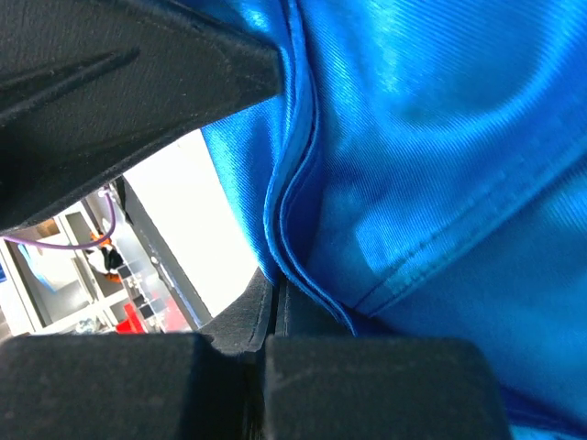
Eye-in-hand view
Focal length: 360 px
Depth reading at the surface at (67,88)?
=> The z-distance from the camera to the surface at (67,88) is 0.071 meters.
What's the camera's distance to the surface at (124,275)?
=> Seen from the camera, the surface at (124,275) lies at a depth of 0.823 meters.
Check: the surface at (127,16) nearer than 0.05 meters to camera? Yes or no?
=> no
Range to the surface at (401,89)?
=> Relative to the camera, the surface at (401,89) sits at a depth of 0.072 meters.
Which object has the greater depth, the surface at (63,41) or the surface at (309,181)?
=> Comparing the surface at (309,181) and the surface at (63,41), the more distant object is the surface at (309,181).
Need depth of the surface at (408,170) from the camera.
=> From the look of it, the surface at (408,170) is 0.078 meters from the camera.
